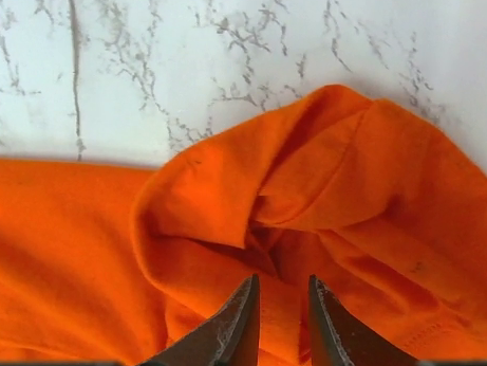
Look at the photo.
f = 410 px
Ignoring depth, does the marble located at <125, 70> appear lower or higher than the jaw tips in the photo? Higher
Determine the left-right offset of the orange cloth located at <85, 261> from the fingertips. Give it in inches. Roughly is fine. Left by 4 in
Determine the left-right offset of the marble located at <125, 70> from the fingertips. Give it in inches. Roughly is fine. Left by 3 in
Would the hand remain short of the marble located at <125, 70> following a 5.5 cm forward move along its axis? Yes
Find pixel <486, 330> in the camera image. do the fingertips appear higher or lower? Higher
